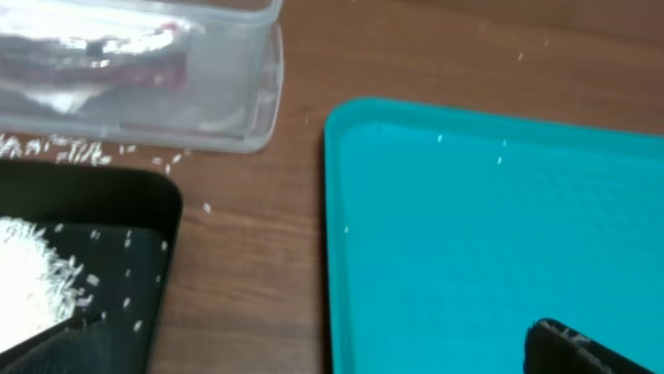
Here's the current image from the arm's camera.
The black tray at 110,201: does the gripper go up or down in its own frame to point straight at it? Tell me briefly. Move the gripper down.
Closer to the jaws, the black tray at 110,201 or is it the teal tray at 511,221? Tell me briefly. I'd say the black tray.
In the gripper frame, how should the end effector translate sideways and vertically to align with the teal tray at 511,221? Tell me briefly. Go 13.6 cm to the right and 8.9 cm down.
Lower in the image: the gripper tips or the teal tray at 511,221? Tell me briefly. The gripper tips are lower in the image.
